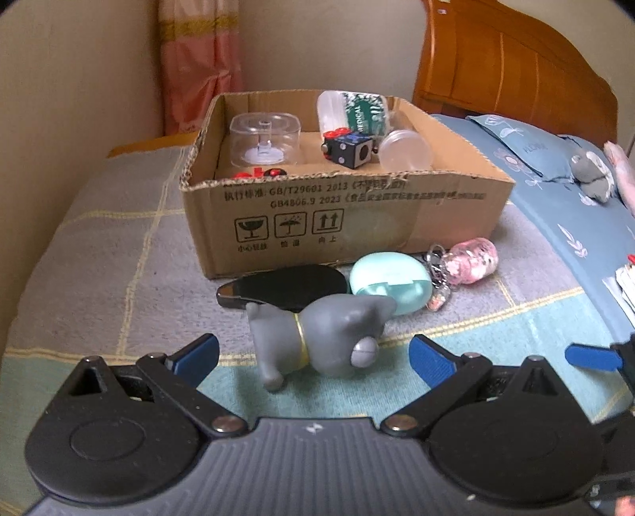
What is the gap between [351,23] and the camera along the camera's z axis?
2.725 feet

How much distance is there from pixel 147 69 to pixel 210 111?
0.576m

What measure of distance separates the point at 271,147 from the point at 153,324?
19.5cm

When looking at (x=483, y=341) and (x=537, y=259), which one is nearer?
(x=483, y=341)

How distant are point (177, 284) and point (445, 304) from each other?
0.198m

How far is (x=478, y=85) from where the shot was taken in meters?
0.879

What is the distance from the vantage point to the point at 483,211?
0.210 meters

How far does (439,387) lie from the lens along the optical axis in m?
0.071

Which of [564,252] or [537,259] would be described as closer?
[537,259]

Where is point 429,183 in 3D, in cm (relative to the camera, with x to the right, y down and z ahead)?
(7.6, -5.5, 18.0)

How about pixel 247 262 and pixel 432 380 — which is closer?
pixel 432 380

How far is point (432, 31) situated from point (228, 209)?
1.111m

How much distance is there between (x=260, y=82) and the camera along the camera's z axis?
3.119 ft

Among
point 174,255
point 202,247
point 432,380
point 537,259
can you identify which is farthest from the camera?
point 537,259

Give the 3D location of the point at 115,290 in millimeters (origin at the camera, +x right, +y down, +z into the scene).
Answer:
(-150, 18, 186)

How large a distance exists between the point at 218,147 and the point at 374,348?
0.864 feet

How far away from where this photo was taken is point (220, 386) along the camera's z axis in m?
0.153

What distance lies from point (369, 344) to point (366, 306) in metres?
0.018

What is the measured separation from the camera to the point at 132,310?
0.178 m

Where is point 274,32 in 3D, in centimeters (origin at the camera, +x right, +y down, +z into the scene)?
(-14.7, -84.8, 81.6)

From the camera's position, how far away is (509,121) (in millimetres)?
835

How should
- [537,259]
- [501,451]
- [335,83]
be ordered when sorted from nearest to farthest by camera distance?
[501,451], [537,259], [335,83]

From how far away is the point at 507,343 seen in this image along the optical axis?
184 millimetres
